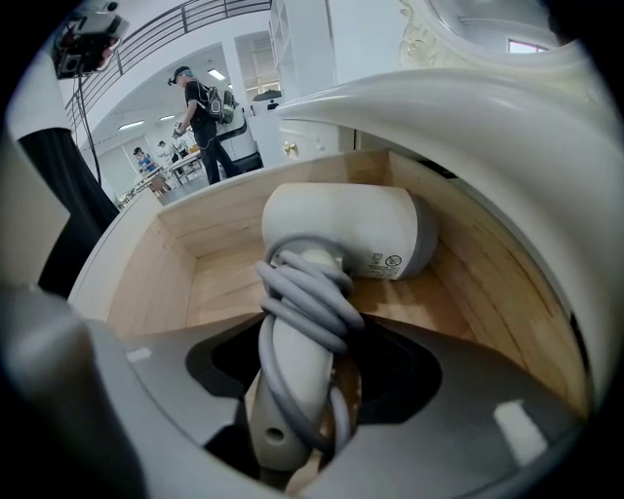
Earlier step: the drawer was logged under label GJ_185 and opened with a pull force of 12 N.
Report the depth value at point (295, 290). I need it in centimeters. Don't use digits.
Answer:
Seven centimetres.
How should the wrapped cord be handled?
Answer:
Keep it coiled around the handle so it doesn't snag on the drawer.
Which is nearer to the camera, would you say: point (180, 292) or point (310, 343)?
Answer:
Point (310, 343).
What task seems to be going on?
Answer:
Putting away or taking out a hair dryer
Guess how far the white hair dryer seen at (336, 235) is from the lens. I need it in centimeters. Don't use digits.
Answer:
Ten centimetres.
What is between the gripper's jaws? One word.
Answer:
Dryer
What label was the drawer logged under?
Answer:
GJ_185
